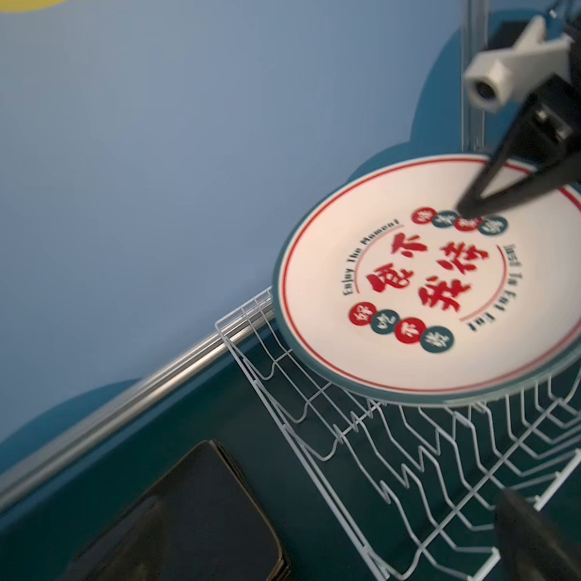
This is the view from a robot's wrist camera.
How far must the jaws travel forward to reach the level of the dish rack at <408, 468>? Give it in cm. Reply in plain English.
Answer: Measured along the approach axis, the fingertips are short of the dish rack at <408, 468> by 19.7 centimetres.
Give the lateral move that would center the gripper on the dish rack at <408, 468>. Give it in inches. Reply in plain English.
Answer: The left/right gap between the gripper fingers and the dish rack at <408, 468> measures 3.8 inches to the right.
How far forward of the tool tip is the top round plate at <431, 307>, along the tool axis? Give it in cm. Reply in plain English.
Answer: To be level with the top round plate at <431, 307>, the gripper must still advance 10.3 centimetres.
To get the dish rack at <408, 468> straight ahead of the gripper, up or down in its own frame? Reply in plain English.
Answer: In the tool frame, pointing straight at the dish rack at <408, 468> requires the gripper to move down.
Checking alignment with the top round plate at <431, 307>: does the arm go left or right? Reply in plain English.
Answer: The side of the gripper that the top round plate at <431, 307> is on is the right.
